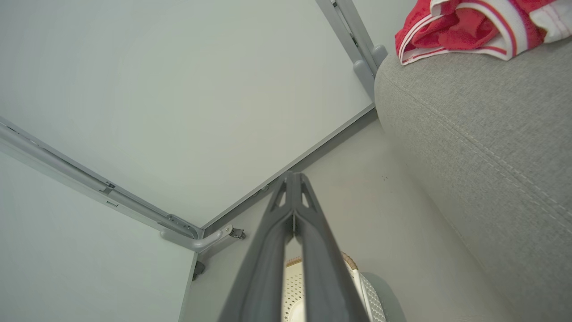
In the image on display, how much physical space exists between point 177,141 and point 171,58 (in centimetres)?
27.7

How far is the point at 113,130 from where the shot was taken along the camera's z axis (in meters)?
0.721

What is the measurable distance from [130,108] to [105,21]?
0.243 meters

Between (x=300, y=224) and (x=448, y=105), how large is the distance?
0.840ft

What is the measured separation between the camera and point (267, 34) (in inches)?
24.05

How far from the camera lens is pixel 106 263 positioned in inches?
25.58

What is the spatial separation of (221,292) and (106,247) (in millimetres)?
412

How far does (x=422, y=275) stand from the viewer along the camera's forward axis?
438 millimetres

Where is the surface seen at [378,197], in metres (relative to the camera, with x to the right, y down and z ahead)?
(0.259, 0.102, 0.610)

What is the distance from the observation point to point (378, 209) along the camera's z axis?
59.0 centimetres

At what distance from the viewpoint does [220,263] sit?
89.9 centimetres

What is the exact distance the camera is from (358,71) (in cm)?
68.2

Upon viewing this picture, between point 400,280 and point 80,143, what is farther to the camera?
point 80,143

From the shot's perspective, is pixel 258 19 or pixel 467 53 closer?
pixel 467 53

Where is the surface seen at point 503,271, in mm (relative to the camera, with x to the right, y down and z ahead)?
(223, 113, 213)

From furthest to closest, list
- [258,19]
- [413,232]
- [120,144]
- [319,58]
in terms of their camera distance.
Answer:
[120,144] → [319,58] → [258,19] → [413,232]

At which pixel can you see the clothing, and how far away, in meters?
(469,27), 0.221 meters

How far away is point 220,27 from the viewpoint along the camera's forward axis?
590mm
